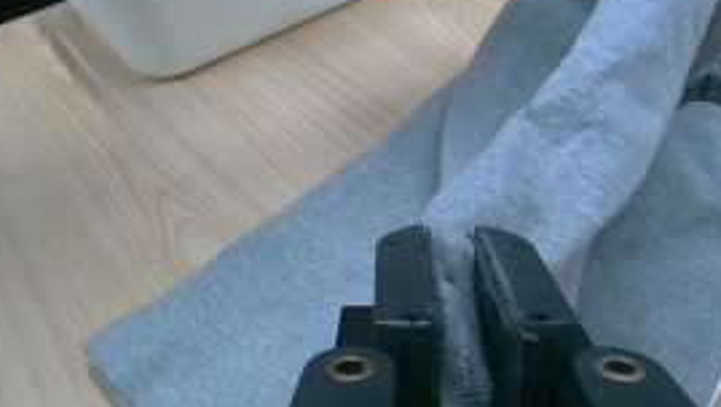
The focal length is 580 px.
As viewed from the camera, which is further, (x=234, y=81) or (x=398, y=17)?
(x=398, y=17)

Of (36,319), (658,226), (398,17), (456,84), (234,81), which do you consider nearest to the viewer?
(658,226)

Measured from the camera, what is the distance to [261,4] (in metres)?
0.396

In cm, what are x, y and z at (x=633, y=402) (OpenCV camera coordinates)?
(3.0, 2.2, 6.0)

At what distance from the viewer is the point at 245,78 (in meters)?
0.390

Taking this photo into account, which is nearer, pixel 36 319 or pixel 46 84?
pixel 36 319

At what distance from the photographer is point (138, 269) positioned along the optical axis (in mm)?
283

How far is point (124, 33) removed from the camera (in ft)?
1.233

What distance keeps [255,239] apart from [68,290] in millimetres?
90

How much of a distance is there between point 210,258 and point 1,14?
15.88 inches

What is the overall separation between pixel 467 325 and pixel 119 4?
0.334 meters

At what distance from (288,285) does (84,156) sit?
170 millimetres

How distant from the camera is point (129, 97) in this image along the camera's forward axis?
1.284 feet

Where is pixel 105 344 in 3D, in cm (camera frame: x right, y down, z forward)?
(-10.7, 6.0, 25.0)

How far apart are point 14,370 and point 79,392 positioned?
0.035 m

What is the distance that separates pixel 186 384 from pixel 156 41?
0.229 m

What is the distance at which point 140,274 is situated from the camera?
0.918ft

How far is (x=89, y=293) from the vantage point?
276 mm

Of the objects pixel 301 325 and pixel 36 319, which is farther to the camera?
pixel 36 319

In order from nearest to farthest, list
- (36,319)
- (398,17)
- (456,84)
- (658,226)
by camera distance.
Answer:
(658,226) < (36,319) < (456,84) < (398,17)

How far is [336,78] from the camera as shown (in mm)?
375

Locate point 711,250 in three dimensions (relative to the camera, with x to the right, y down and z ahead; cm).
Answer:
(14.1, 1.9, 22.3)

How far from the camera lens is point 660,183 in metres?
0.237
